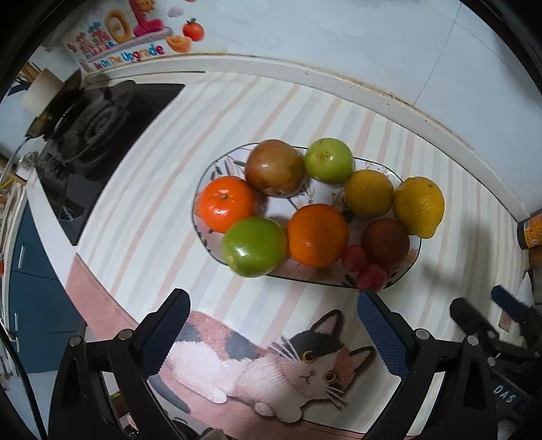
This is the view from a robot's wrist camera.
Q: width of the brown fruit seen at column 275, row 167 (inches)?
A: 2.3in
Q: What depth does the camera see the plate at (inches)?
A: 9.9in
